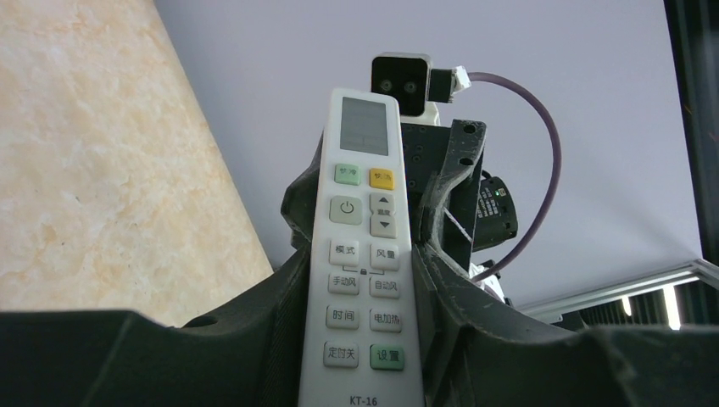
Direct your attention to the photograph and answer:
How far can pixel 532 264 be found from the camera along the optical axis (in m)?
0.866

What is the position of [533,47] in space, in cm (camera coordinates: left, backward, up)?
(-34.3, -74.0, 31.9)

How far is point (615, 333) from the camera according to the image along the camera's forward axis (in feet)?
0.128

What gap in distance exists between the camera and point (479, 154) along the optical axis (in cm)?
21.7

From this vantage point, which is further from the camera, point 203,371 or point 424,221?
point 424,221

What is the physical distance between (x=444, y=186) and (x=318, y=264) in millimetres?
85

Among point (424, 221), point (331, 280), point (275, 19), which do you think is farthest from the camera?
point (275, 19)

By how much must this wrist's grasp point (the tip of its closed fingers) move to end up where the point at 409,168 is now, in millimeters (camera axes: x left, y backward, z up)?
(-28, -88, 42)

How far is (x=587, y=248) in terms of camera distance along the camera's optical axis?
842 millimetres

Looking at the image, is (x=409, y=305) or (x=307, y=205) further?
(x=307, y=205)

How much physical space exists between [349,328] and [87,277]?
1.416 feet

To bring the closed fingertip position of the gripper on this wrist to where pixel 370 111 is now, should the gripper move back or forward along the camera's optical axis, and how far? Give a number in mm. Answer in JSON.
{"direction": "forward", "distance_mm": 25}

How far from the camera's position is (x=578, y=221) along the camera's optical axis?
0.827 m

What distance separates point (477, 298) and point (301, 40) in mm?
790

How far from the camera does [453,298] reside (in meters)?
0.095

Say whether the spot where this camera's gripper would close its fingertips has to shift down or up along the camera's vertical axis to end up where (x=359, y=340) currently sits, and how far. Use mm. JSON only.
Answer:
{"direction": "down", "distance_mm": 20}

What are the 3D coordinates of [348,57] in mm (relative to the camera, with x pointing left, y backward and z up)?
(37, -775, 310)

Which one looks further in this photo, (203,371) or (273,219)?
(273,219)

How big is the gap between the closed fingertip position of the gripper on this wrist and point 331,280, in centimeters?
3.7

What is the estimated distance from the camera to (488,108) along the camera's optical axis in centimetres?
77.6

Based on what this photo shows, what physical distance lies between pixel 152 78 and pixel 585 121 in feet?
2.788

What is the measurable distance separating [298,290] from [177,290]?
50.9 cm

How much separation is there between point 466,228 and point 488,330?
0.146 metres

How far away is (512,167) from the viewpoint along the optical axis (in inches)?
31.70

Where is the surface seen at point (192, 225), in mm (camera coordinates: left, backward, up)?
(292, -615, -36)

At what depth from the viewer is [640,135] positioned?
2.514 feet

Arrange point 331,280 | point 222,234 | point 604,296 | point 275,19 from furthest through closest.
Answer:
point 604,296
point 275,19
point 222,234
point 331,280
